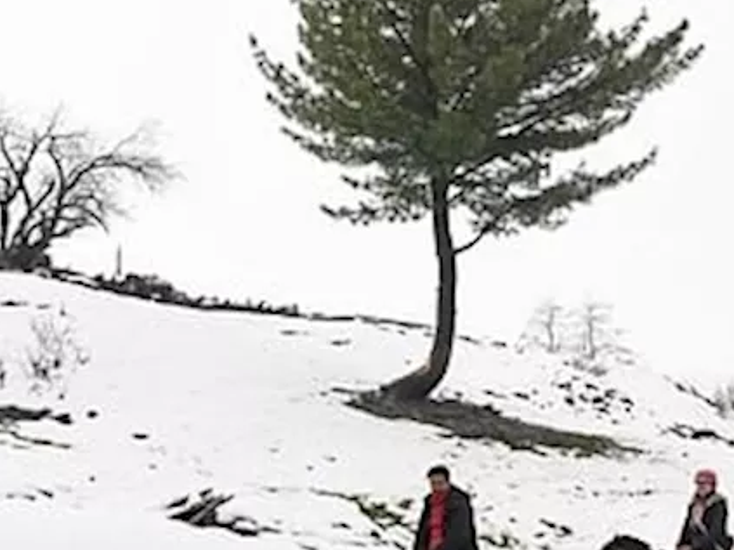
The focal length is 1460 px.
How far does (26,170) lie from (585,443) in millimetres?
29096

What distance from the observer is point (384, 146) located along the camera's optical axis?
28.8 m

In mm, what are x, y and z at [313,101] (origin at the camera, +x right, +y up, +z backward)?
(-1037, 3392, -29052)

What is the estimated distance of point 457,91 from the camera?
1121 inches

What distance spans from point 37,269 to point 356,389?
1501cm

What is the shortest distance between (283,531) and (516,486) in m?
6.56

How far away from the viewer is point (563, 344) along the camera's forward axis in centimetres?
7168

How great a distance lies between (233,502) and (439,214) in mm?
11795

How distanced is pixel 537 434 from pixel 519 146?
18.9ft

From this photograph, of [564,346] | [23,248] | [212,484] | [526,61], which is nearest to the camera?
[212,484]

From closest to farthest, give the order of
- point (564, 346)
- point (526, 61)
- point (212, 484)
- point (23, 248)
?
point (212, 484), point (526, 61), point (23, 248), point (564, 346)

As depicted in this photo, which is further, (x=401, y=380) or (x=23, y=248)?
(x=23, y=248)

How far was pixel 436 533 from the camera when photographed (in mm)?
13035

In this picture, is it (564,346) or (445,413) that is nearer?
(445,413)

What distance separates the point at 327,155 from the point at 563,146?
4716 mm

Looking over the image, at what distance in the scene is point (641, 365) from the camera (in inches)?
2047

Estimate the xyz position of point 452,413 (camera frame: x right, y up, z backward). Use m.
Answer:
(1.73, -2.80, -29.23)

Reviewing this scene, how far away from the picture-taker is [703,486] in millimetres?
15239

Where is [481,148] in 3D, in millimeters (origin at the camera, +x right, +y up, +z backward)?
(2214, 2419, -28162)

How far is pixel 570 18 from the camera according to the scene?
28.6 meters

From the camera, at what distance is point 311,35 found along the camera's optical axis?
1146 inches

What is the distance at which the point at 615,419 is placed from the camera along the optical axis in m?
35.1

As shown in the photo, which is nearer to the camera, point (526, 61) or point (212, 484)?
point (212, 484)
